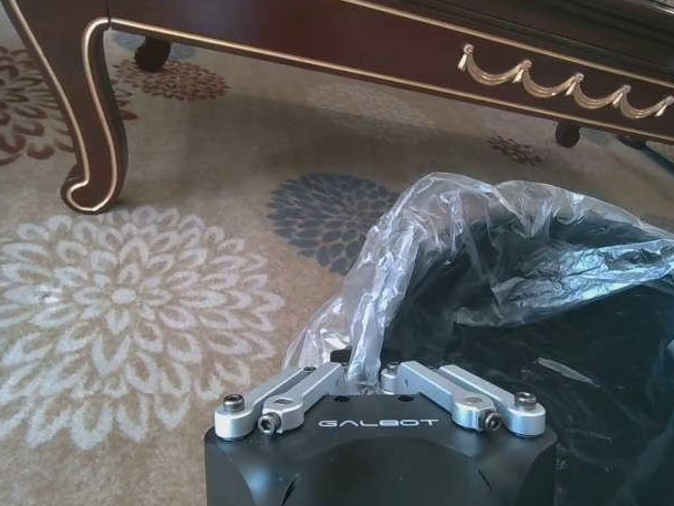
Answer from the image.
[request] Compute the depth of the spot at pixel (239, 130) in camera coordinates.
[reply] ~1.111 meters
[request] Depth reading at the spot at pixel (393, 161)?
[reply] ~1.199 meters
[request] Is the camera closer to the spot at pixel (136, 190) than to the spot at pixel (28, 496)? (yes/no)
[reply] no
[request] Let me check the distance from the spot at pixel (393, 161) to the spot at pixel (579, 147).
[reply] ~1.021 meters
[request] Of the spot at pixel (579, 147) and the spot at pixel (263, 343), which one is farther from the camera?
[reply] the spot at pixel (579, 147)
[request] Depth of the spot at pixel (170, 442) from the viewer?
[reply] ~0.487 meters
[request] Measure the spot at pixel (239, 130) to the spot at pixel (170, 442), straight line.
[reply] ~0.818 meters
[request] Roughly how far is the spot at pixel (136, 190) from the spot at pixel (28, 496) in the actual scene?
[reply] ~0.535 meters
